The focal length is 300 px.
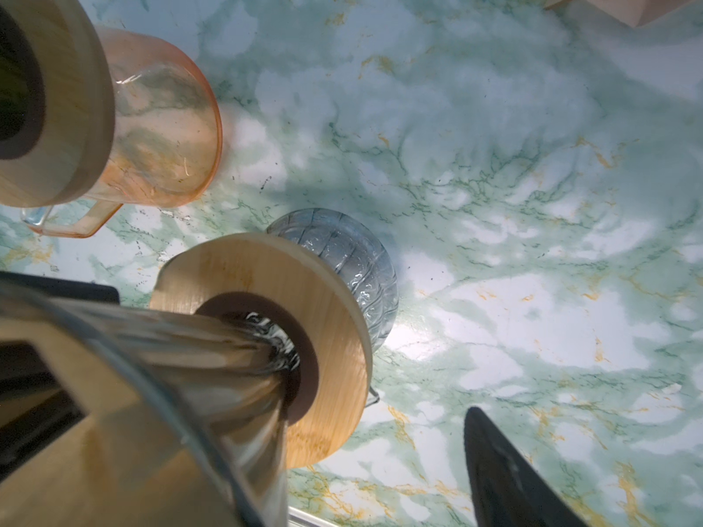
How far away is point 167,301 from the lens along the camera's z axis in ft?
0.417

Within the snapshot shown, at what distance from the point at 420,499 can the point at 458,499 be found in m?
0.032

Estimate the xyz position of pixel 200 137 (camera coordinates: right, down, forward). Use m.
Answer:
(-0.108, -0.085, 0.215)

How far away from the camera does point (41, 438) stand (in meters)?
0.083

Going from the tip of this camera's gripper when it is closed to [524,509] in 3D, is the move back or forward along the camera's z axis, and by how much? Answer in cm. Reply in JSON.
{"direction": "back", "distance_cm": 3.7}

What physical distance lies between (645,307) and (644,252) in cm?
3.5

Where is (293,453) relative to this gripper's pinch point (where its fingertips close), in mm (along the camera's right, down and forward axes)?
(-29, 28, 34)

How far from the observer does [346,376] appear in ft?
0.380

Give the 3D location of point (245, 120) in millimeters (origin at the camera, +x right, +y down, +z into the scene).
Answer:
(-74, -95, 210)

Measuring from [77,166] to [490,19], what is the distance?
21.9 cm

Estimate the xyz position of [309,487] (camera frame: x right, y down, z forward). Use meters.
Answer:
(-0.038, 0.198, 0.286)

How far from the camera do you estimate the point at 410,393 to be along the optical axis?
0.235m

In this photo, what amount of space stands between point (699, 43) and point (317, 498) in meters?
0.412

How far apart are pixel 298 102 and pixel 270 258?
0.133 m

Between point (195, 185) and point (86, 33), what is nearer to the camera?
point (86, 33)

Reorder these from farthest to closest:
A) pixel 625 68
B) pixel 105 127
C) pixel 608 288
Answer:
pixel 608 288, pixel 625 68, pixel 105 127

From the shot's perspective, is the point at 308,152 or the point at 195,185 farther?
the point at 195,185

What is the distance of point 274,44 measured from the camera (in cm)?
19.2

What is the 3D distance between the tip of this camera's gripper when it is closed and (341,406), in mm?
26

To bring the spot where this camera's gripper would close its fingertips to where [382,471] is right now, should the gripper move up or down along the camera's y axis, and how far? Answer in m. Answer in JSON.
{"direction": "down", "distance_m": 0.123}

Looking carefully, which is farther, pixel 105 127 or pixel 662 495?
pixel 662 495

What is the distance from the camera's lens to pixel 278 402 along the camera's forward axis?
101 millimetres

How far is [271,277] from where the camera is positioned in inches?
4.46

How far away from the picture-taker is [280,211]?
0.727ft

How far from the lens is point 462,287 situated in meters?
0.204

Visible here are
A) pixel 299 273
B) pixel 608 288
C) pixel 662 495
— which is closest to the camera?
pixel 299 273

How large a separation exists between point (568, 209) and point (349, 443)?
241mm
